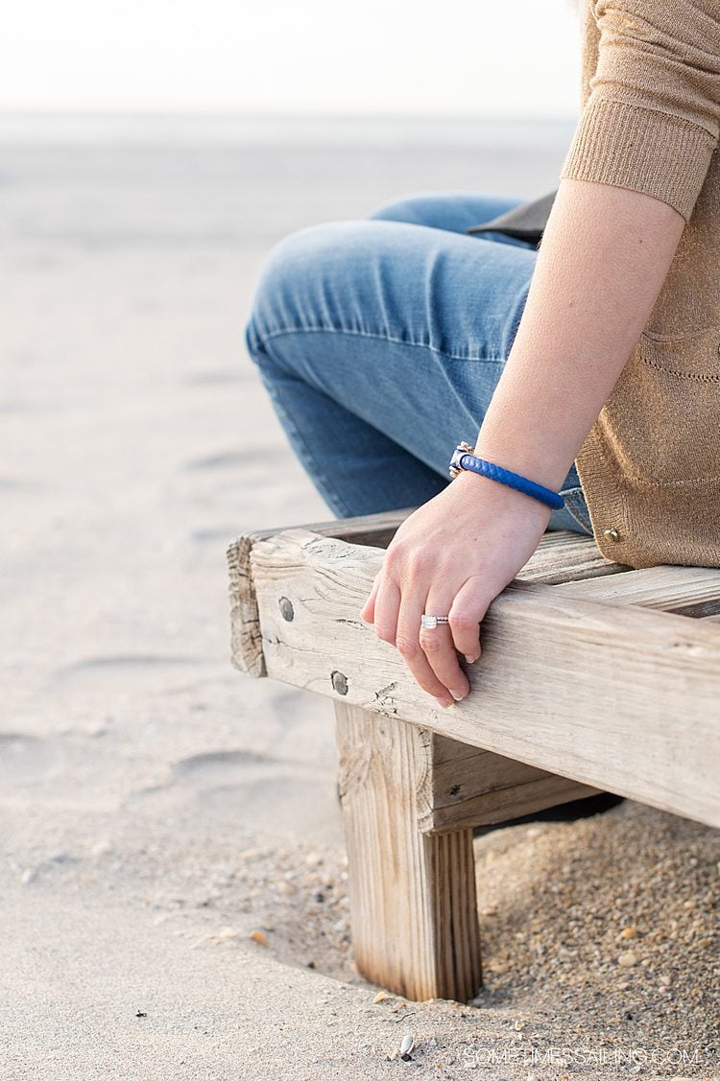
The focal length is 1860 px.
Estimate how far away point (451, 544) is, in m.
1.127
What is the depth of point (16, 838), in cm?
170.1
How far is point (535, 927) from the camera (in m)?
1.554
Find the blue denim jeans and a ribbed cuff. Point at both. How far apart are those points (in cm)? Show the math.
Blue denim jeans: at (392, 345), depth: about 148.5 cm
Ribbed cuff: at (640, 152), depth: about 113.2 cm
Difference in the image plane: about 16.6 cm
Depth difference = 148.5 - 113.2 = 35.3 cm
Straight-line distance = sqrt(difference in the image plane^2 + depth difference^2) = sqrt(16.6^2 + 35.3^2) = 39.0 cm
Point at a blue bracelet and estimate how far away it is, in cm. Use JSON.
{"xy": [501, 476], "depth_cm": 113.7}
